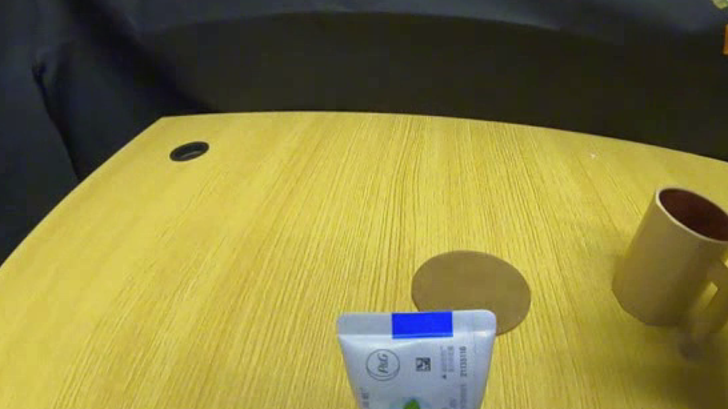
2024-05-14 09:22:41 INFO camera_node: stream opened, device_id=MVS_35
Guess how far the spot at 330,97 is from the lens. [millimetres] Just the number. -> 610
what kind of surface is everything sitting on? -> a light wood-grain desk
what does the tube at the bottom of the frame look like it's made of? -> It looks like soft, pale plastic.
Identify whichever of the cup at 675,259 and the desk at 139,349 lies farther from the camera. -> desk
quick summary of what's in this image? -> A mug with a handle, a flat round disc and a pale tube with a blue mark are on or over a yellowish desk, with dark fabric behind.
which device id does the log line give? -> The device id is MVS_35.
